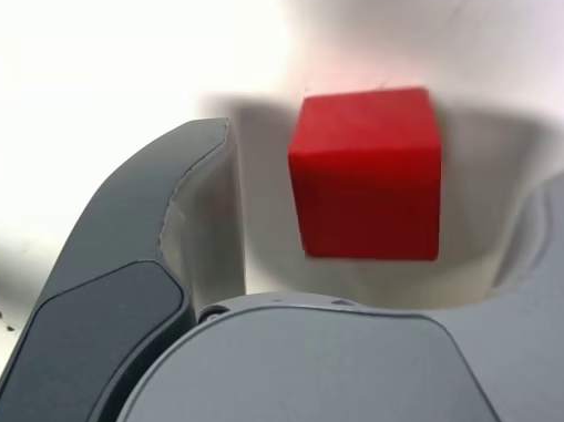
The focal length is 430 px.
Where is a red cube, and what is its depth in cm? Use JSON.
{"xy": [362, 150], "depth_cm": 11.4}
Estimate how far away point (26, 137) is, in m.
0.197
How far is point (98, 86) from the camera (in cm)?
17.3
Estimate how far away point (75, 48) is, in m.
0.166
